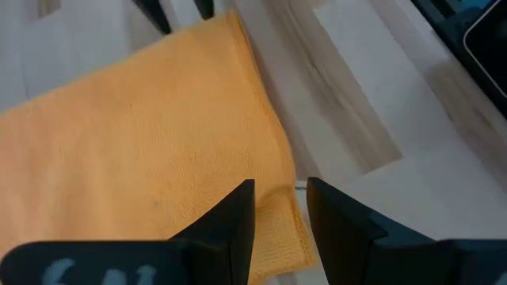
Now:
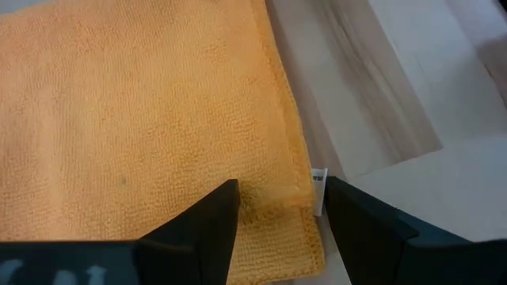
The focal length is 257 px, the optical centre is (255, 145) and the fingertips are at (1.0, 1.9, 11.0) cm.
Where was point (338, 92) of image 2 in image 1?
[317, 122]
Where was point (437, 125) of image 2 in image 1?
[397, 140]
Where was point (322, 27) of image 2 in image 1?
[300, 72]
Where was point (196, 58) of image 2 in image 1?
[203, 106]
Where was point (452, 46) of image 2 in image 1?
[403, 76]
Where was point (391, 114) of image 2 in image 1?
[360, 134]
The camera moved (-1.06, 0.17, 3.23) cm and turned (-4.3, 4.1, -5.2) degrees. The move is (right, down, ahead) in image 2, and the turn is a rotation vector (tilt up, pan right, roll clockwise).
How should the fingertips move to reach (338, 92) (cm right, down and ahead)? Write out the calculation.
Match in image 1: (317, 122)
Lens distortion: small
With the camera's turn undone = (317, 122) rotated by (4.3, -4.1, 5.2) degrees = (301, 108)
Parallax in x = 301 − 338 = -37 px
Pixels from centre = 301 − 255 = 46 px
Depth = (focal length × move right − pixels from centre × move ahead) / parallax = (257 × (-1.06) − 46 × 3.23) / (-37) = (-272.42 − 148.58) / (-37) = -421 / (-37) = 11.4 cm
Right of the camera = (x − centre x) × depth / focal length = (338 − 255) × 11.4 / 257 = 3.7 cm
Down from the camera = (y − centre y) × depth / focal length = (92 − 145) × 11.4 / 257 = -2.4 cm
Offset = (right, down, depth) − fingertips = (3.7, -2.4, 11.4) − (1.0, 1.9, 11.0) = (2.7, -4.3, 0.4) cm
Between the fingers? no
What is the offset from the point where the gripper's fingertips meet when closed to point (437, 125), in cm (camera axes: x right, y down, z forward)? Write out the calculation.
Match in image 1: (397, 140)
Lens distortion: small
With the camera's turn undone = (397, 140) rotated by (4.3, -4.1, 5.2) degrees = (375, 133)
Parallax in x = 375 − 437 = -62 px
Pixels from centre = 375 − 255 = 120 px
Depth = (focal length × move right − pixels from centre × move ahead) / parallax = (257 × (-1.06) − 120 × 3.23) / (-62) = (-272.42 − 387.6) / (-62) = -660.02 / (-62) = 10.6 cm
Right of the camera = (x − centre x) × depth / focal length = (437 − 255) × 10.6 / 257 = 7.5 cm
Down from the camera = (y − centre y) × depth / focal length = (125 − 145) × 10.6 / 257 = -0.8 cm
Offset = (right, down, depth) − fingertips = (7.5, -0.8, 10.6) − (1.0, 1.9, 11.0) = (6.5, -2.7, -0.4) cm
Between the fingers? no
